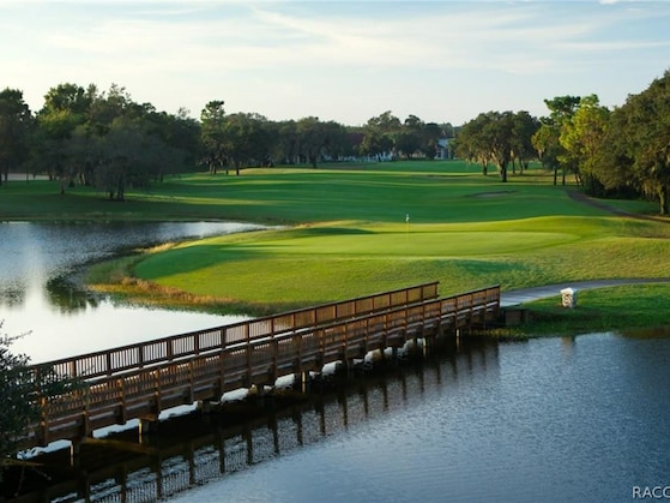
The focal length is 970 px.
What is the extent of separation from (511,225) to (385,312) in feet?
146

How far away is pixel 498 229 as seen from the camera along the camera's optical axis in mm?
76774

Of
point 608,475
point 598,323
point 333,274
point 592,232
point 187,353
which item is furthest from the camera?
point 592,232

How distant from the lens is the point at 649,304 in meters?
43.4

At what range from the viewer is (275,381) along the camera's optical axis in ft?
102

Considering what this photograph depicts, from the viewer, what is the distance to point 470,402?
29577mm

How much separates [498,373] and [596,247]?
81.8 feet

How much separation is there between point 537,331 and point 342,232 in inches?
1529

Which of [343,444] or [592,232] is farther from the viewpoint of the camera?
[592,232]

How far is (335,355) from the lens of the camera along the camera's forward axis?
111ft

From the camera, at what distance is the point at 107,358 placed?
29.0 m

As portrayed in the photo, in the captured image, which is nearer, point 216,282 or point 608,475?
point 608,475

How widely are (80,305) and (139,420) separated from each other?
77.2ft

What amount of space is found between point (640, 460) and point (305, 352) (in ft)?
40.3

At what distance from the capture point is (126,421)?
26.5m

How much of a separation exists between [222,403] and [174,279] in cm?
2545

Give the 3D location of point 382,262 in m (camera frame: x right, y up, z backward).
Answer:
(2.59, -0.58, -52.45)

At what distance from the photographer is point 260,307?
4584 cm

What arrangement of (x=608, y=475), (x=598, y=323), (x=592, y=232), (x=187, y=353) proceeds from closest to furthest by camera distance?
1. (x=608, y=475)
2. (x=187, y=353)
3. (x=598, y=323)
4. (x=592, y=232)

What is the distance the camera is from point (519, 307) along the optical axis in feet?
137

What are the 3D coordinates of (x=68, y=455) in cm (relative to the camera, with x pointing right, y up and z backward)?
(-695, -532, -2543)

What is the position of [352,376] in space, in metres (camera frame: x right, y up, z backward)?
(0.63, -4.38, -34.18)

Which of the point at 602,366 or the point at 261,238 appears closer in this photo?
the point at 602,366
